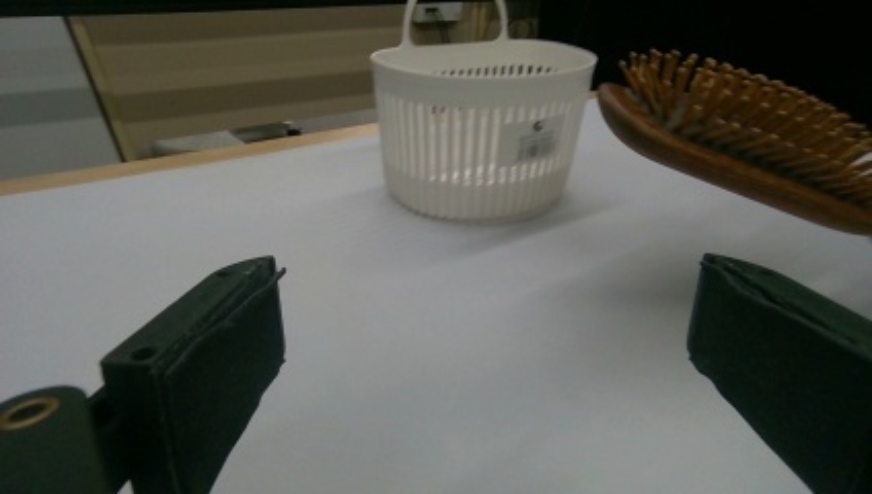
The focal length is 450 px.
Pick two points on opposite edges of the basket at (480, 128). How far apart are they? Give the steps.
Real span ≈ 14.1 cm
Edges: (377, 111), (583, 111)
Span in pixels = 583 − 377 = 206 px
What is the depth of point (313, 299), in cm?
24.6
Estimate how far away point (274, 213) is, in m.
0.326
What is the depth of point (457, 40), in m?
1.556
